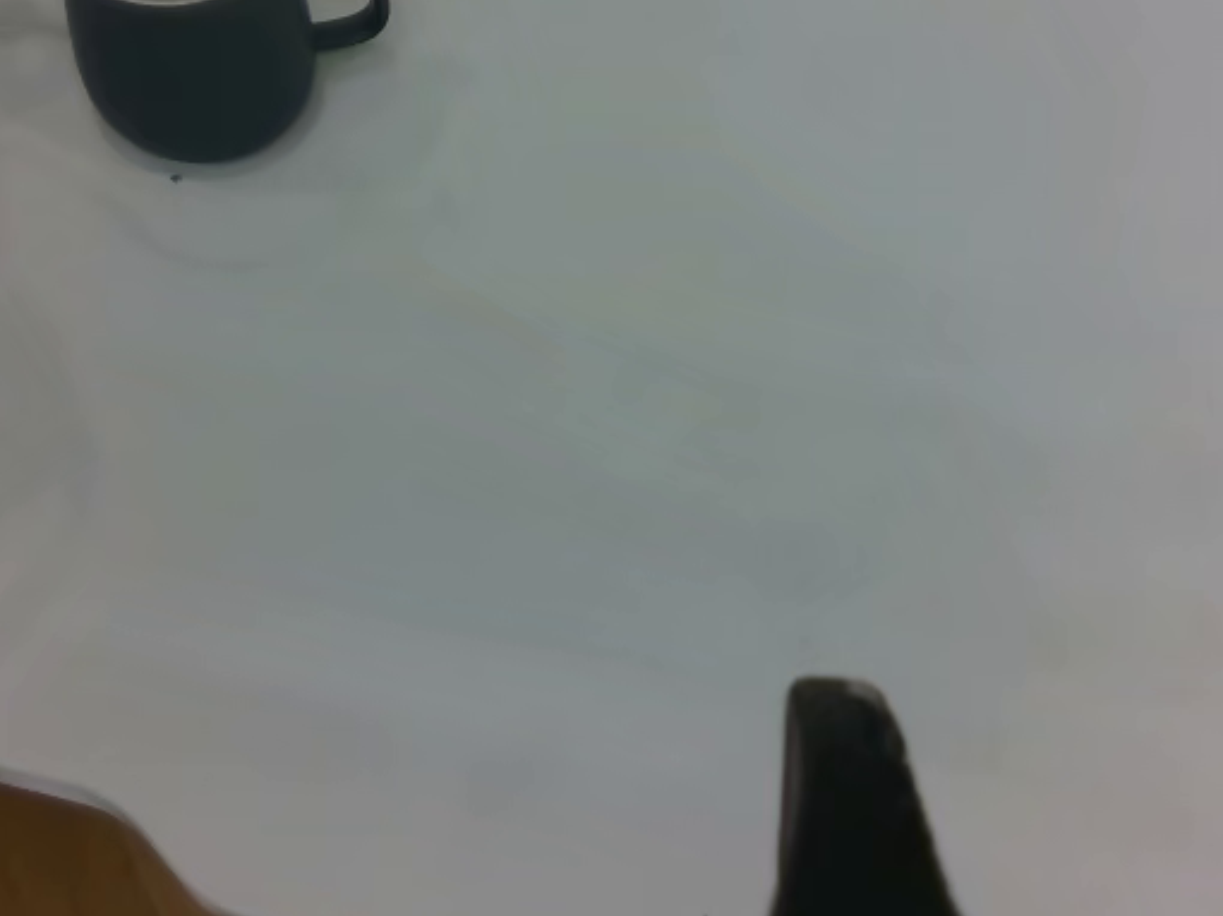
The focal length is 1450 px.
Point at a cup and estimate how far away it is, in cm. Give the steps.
Position in the image: (183, 58)
Edge pixels: (68, 15), (387, 15)
Size in pixels = 387 - 68 = 319 px
Actual size: about 13.0 cm
Depth = focal length * actual size / size in pixels = 1450 * 13.0 / 319 = 59.1 cm
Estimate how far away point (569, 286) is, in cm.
57.1
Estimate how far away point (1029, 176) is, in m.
0.61
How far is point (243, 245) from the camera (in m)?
0.57
